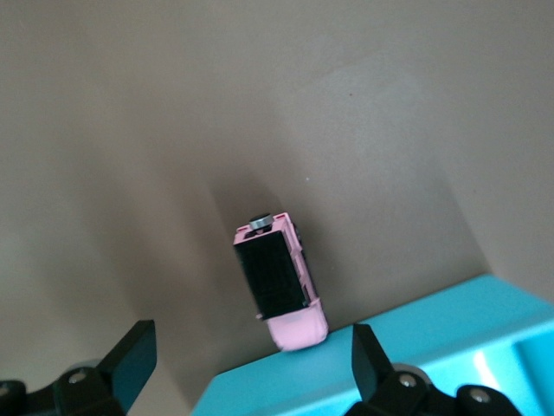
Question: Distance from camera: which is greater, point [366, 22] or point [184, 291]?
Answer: point [184, 291]

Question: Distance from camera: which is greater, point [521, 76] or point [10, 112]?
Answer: point [10, 112]

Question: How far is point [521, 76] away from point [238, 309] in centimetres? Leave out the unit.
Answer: 32.9

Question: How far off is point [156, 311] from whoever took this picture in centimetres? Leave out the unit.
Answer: 34.7

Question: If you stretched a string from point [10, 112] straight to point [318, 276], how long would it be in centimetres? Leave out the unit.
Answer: 34.1

